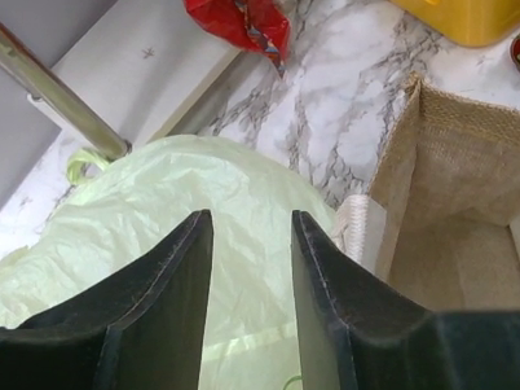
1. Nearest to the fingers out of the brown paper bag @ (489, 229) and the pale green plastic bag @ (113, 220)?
the pale green plastic bag
